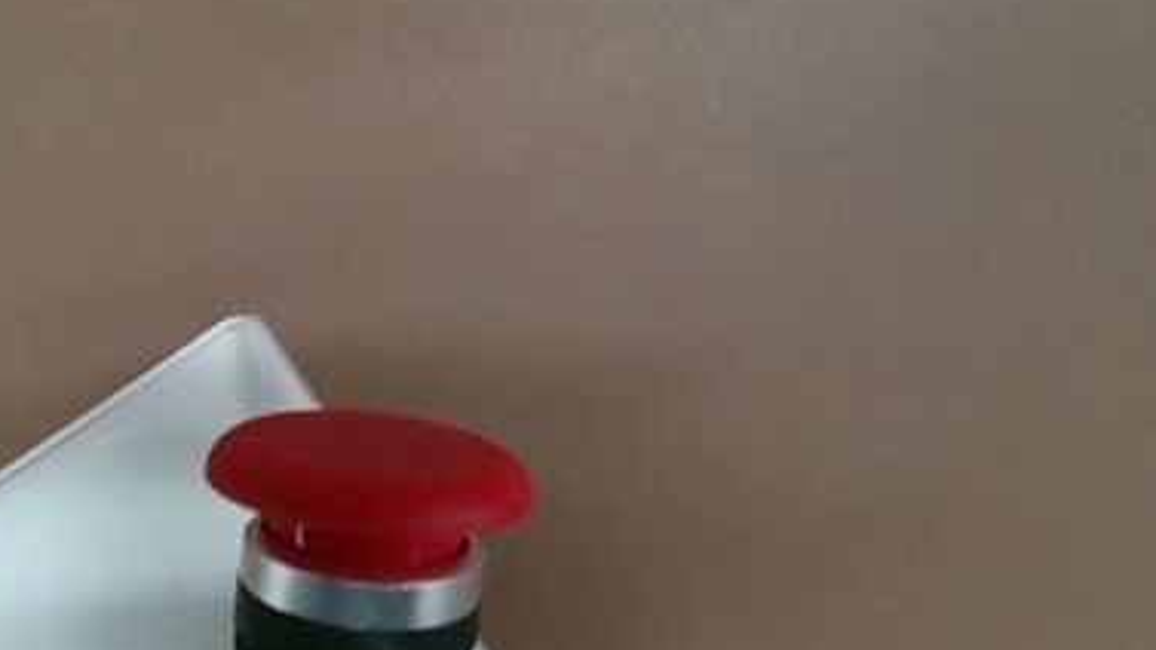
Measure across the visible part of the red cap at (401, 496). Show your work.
Real size ≈ 3.7 cm
Opposite edges: (225, 496), (532, 496)
Size in pixels = 532 − 225 = 307 px
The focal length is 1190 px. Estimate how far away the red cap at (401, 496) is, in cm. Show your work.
Distance from the camera = focal length × real size ÷ size in pixels = 1190 × 3.7 ÷ 307 = 14.3 cm
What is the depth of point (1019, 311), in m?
0.411
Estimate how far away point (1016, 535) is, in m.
0.421
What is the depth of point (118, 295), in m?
0.433
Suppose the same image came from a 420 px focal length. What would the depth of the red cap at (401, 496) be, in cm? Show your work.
Distance from the camera = focal length × real size ÷ size in pixels = 420 × 3.7 ÷ 307 = 5.1 cm
